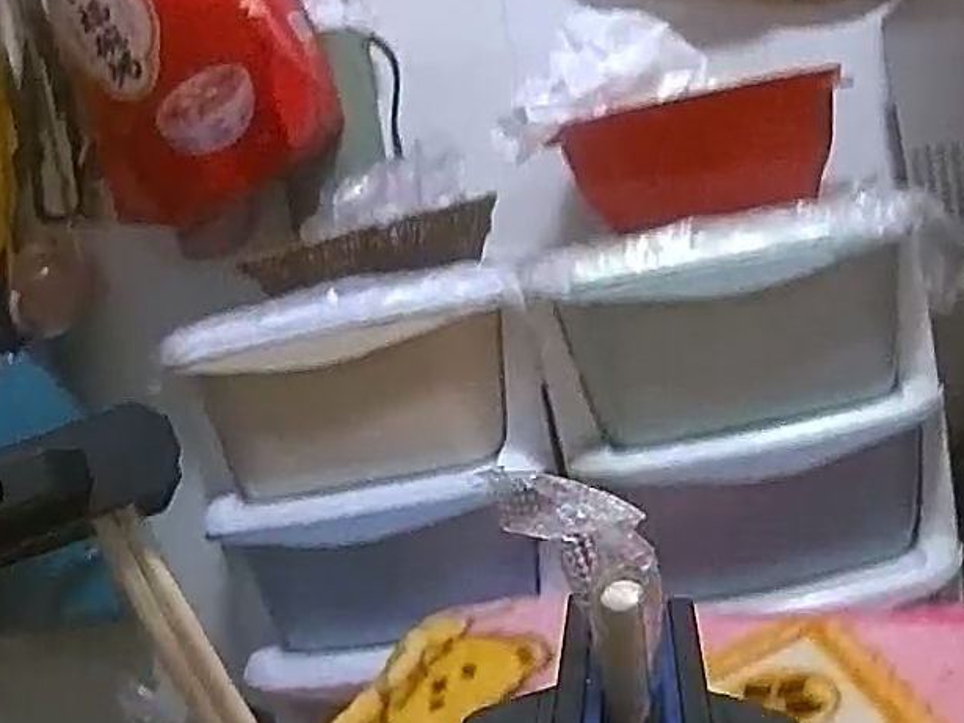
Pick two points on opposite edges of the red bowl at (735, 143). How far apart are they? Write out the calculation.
Physical size ≈ 24.4 cm
Edges: (575, 182), (832, 127)
Apparent size = √((832 − 575)² + (182 − 127)²) = 263 px
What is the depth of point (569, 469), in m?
0.873
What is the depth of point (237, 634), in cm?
121.1
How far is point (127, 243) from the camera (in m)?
1.086
